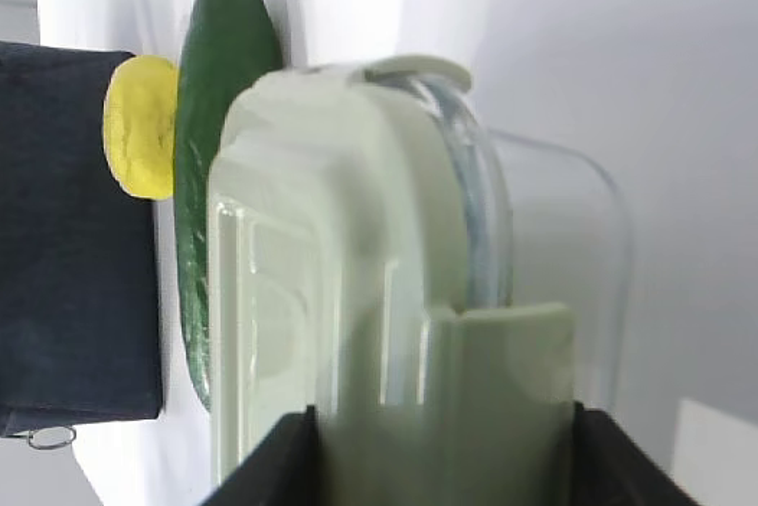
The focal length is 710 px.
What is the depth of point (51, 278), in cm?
40.8
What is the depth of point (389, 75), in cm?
10.9
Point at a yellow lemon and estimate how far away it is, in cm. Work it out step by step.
Position in the image: (141, 100)
Endpoints: (136, 194), (142, 55)
Apparent span = sqrt((142 - 136)^2 + (194 - 55)^2) = 139 px
Actual span ≈ 6.7 cm
Depth = focal length * actual span / apparent span = 710 * 6.7 / 139 = 34.2 cm
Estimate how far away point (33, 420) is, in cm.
44.0
